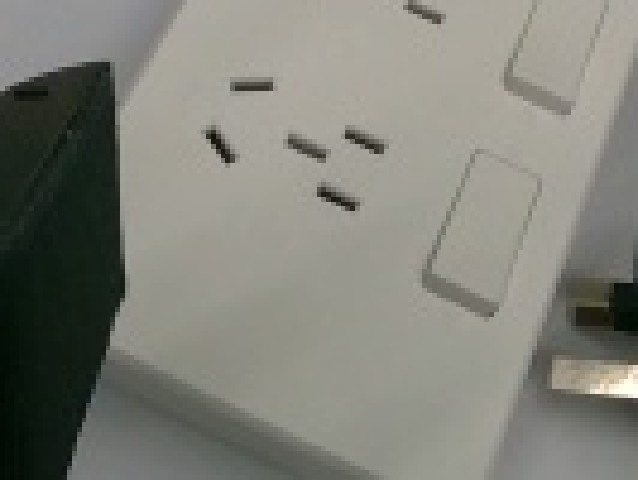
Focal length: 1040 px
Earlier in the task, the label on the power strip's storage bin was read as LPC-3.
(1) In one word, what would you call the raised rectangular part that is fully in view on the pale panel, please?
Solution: Switch
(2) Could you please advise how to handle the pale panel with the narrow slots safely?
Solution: Hold it by its outer edges and keep anything metal out of the slots.
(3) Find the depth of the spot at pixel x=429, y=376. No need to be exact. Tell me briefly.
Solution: 181mm, roughly.
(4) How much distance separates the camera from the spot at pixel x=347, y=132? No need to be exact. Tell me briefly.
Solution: It's roughly 193mm from the lens.
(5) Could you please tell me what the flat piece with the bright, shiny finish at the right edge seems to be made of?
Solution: Shiny metal
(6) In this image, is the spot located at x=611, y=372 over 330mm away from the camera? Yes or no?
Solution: No.
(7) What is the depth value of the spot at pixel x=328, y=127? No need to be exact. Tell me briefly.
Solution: Maybe 193mm.
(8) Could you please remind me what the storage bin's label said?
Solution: LPC-3
